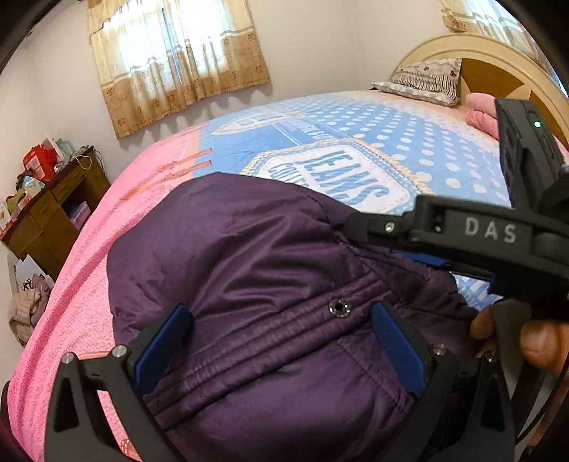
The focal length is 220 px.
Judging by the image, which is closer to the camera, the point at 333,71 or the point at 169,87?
the point at 169,87

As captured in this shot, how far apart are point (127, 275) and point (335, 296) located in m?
0.148

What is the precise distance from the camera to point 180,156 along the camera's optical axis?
22.03 inches

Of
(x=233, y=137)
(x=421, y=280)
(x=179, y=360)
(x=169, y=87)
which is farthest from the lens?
(x=169, y=87)

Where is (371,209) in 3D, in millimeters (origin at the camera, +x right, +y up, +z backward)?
(110, 41, -240)

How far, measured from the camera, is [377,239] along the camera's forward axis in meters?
0.116

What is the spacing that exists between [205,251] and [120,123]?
6.683 feet

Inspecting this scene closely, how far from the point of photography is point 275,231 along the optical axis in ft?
0.436

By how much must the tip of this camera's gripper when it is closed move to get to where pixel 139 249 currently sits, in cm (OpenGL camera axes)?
(-10.9, 3.0, -1.6)

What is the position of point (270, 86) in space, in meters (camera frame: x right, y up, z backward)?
(-0.067, 1.361, -1.528)

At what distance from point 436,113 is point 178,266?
985mm

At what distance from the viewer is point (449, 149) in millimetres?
340

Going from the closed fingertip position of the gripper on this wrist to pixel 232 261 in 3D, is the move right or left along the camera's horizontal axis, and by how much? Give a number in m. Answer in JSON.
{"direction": "left", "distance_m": 0.028}

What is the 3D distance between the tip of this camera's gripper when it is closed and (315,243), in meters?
0.042

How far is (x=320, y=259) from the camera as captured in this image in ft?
0.414

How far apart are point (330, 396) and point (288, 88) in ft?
6.795

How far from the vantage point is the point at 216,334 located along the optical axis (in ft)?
0.348

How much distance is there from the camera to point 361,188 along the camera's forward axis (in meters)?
0.274

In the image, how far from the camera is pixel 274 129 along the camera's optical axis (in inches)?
21.49

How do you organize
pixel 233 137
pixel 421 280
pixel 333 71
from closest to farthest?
1. pixel 421 280
2. pixel 233 137
3. pixel 333 71

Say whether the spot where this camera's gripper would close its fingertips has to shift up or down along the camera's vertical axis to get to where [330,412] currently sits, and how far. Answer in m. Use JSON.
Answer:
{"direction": "down", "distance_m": 0.042}

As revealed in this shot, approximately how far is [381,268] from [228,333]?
0.101 metres

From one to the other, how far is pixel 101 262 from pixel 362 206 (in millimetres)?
399

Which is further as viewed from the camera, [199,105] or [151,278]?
[199,105]

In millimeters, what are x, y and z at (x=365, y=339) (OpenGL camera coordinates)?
(48, -52, -105)

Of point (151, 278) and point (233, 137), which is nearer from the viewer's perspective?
point (151, 278)

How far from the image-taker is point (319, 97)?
36.39 inches
